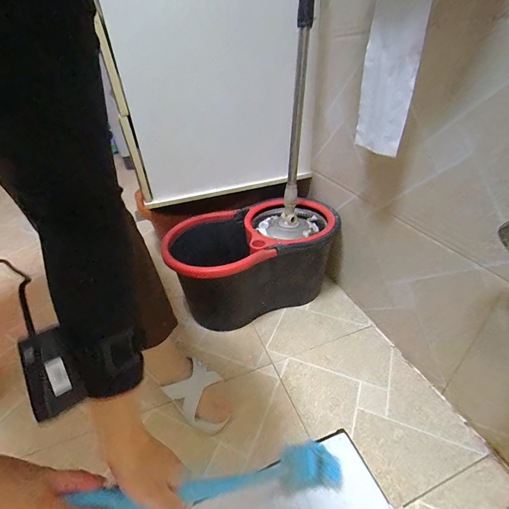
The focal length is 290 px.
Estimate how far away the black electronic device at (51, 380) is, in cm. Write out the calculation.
Edges: (33, 333), (63, 413)
Physical size ≈ 6.9 cm
Apparent size = √((63 - 33)² + (413 - 333)²) = 85 px
Distance from the camera = focal length × physical size / apparent size = 290 × 6.9 / 85 = 23.5 cm
